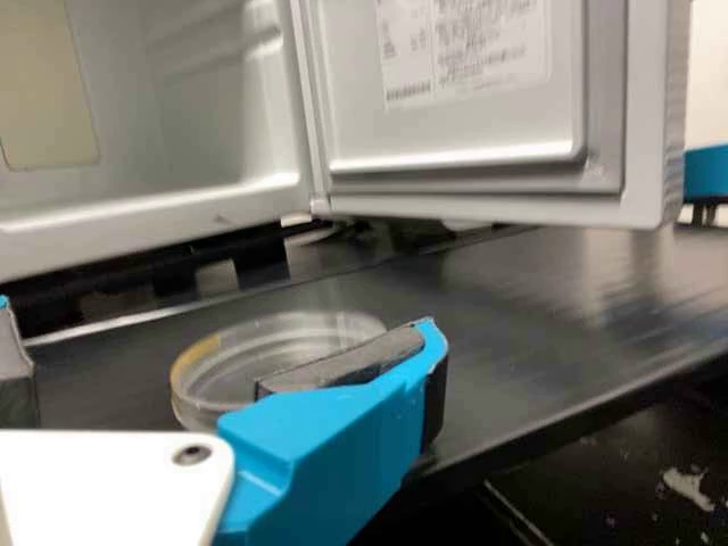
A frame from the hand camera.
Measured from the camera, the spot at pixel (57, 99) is 63 cm away.
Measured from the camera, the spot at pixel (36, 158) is 63 cm away.
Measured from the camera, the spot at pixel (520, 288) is 33 cm away.
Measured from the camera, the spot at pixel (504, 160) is 33 cm away.
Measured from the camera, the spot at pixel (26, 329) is 38 cm away.
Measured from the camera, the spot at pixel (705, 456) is 39 cm away.
